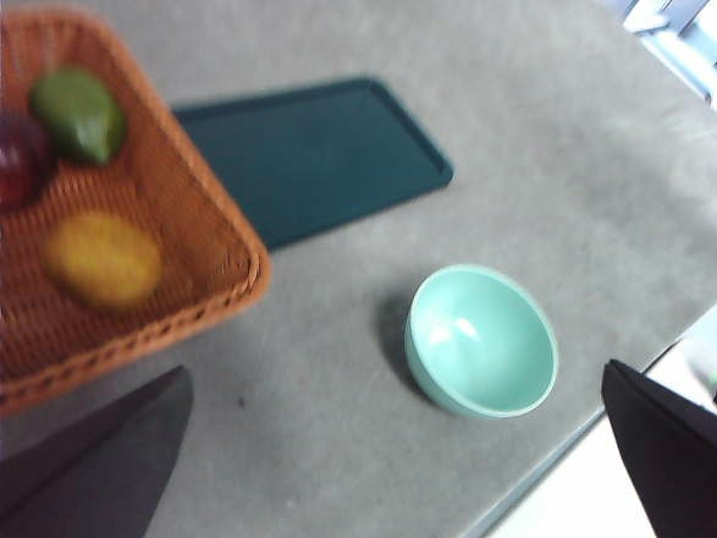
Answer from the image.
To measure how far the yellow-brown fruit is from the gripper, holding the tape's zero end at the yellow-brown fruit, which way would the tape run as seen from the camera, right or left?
right

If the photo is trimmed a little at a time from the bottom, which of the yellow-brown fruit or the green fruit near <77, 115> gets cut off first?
the yellow-brown fruit

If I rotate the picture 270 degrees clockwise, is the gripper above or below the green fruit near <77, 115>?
above

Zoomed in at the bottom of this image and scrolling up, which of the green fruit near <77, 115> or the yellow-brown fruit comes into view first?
the yellow-brown fruit

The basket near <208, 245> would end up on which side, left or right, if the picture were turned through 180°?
right

